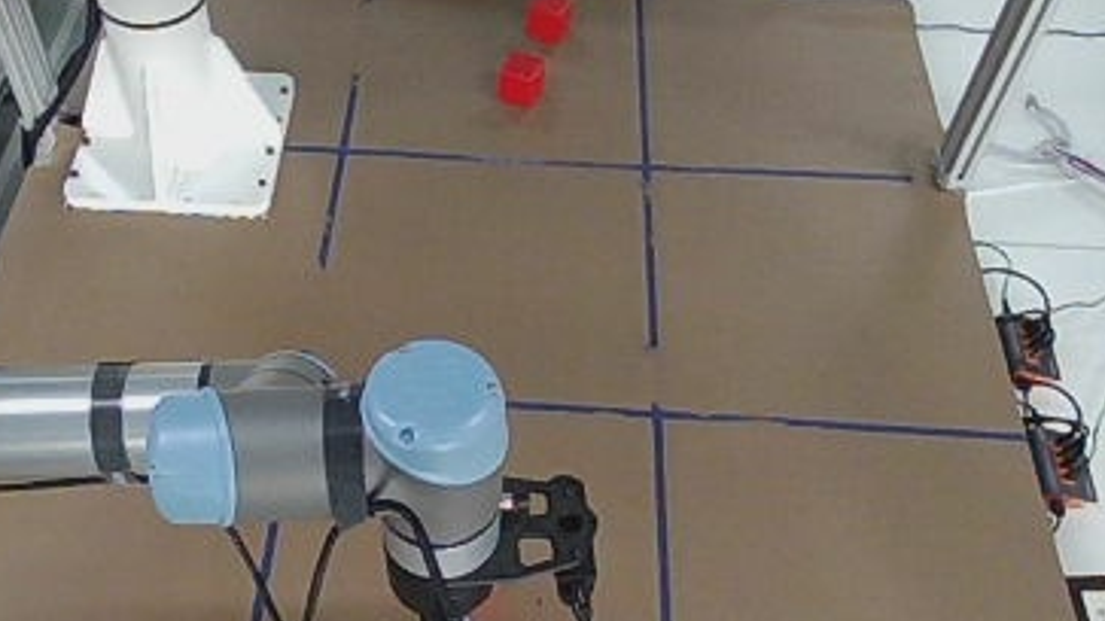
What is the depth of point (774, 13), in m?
1.656
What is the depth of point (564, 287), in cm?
134.9
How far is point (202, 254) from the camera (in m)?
1.375
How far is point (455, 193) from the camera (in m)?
1.442
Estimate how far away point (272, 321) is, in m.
1.314
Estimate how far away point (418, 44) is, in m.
1.619
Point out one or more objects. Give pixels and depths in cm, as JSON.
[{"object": "reacher grabber stick", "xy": [1063, 147], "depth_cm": 164.8}, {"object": "orange connector modules", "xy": [1057, 445], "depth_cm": 129.2}]
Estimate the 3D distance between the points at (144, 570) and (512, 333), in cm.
49.1
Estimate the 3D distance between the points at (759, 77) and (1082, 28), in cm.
64.5
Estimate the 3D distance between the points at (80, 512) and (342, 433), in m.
0.657
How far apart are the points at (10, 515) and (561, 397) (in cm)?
60.0
